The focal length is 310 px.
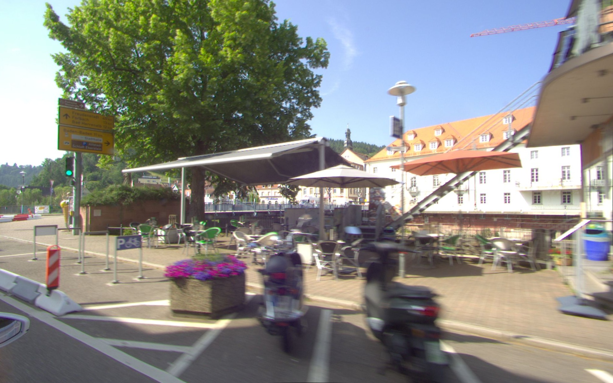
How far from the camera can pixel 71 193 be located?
16389 mm

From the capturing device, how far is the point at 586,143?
9.13m

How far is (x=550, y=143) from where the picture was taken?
9809mm

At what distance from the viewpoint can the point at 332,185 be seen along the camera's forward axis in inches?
356

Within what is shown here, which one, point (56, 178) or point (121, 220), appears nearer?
point (121, 220)

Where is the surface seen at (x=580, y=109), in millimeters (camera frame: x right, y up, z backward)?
(5654, 1750, -6481)

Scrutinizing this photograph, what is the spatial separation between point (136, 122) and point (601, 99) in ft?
64.1

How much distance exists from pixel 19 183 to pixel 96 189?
26.1 m

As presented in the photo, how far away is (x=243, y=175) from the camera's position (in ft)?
46.2

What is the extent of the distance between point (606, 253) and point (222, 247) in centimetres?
1093

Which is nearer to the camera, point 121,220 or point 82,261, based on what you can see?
point 82,261

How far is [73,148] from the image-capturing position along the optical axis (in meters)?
14.4

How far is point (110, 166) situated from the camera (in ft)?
59.4

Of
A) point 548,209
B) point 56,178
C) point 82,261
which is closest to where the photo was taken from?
point 82,261

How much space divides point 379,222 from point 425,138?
60.3m

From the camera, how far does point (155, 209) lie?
1726cm

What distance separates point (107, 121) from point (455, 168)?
51.8ft

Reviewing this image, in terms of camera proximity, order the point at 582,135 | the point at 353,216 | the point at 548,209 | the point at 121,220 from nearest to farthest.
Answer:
1. the point at 582,135
2. the point at 353,216
3. the point at 121,220
4. the point at 548,209

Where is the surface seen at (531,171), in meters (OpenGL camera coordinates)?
(35.16, 3.95, -49.17)

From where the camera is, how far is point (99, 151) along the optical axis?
1516 cm

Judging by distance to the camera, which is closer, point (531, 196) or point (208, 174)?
point (208, 174)

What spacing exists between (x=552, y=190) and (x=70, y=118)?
58014mm

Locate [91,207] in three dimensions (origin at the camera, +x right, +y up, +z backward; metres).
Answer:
(-10.10, -0.44, -14.69)
